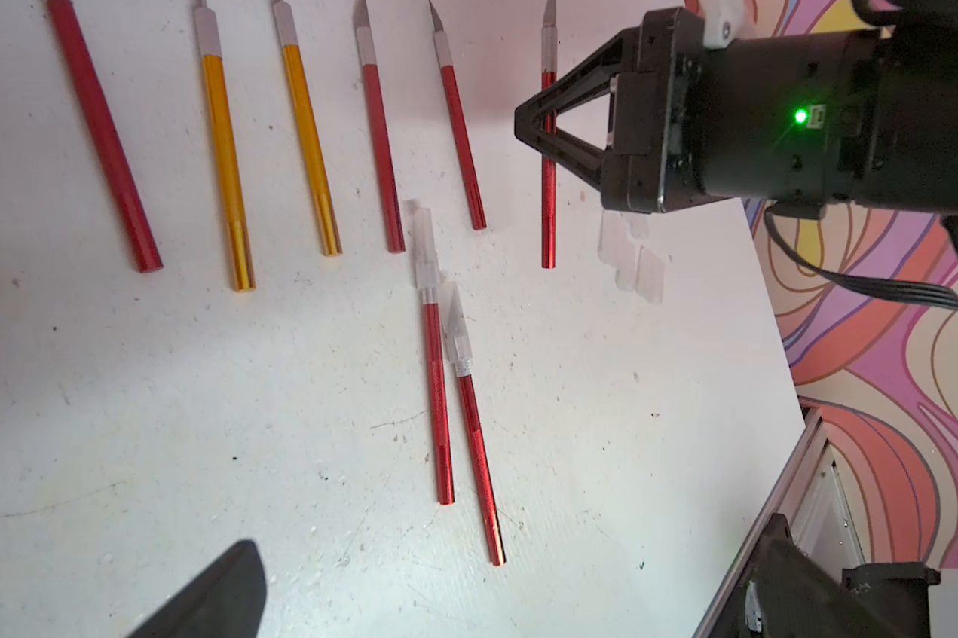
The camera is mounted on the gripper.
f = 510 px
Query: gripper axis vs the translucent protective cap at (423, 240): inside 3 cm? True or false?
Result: False
